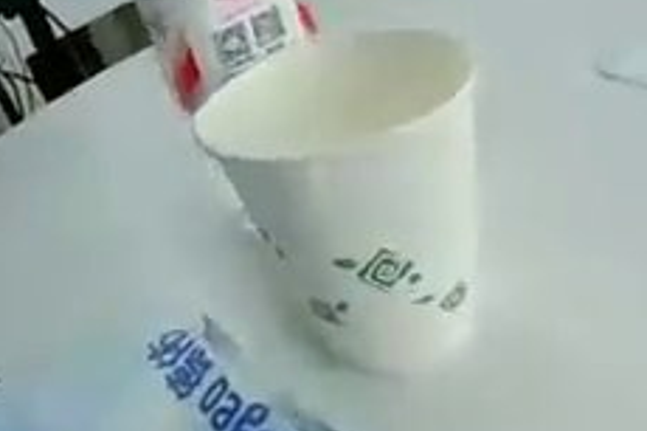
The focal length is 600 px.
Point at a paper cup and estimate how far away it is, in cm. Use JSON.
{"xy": [375, 192], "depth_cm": 13.5}
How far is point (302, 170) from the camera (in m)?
0.13
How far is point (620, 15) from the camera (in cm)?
33.7
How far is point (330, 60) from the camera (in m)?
0.18
